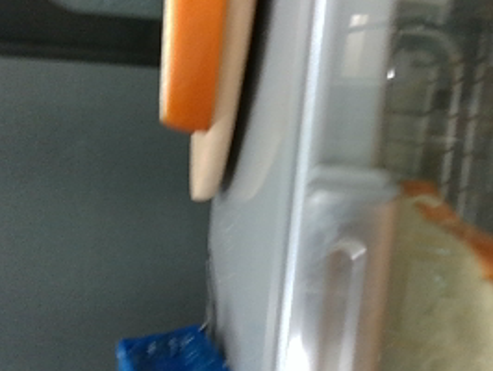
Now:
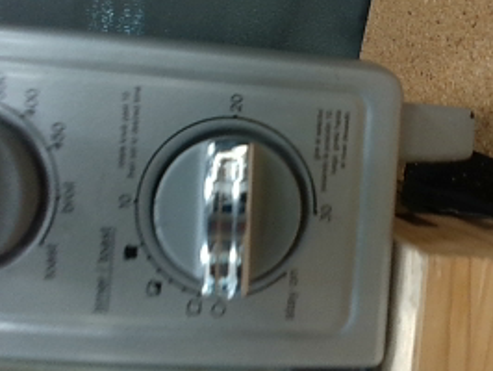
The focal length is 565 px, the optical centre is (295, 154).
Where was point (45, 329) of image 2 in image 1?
out of view
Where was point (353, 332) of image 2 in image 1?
out of view
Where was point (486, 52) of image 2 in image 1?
out of view
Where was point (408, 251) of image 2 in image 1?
out of view
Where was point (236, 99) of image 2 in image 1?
out of view
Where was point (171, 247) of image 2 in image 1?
out of view
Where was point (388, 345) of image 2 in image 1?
out of view
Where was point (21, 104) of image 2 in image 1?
out of view
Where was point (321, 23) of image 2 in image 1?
out of view
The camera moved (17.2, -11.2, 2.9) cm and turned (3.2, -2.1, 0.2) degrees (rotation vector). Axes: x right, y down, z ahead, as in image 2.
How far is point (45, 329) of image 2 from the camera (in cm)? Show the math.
Same point in image 1: out of view, so can't triangulate
Depth by eye ≈ 13.5 cm
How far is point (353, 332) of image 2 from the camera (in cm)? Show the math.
Same point in image 1: out of view, so can't triangulate
Depth by eye ≈ 14.5 cm
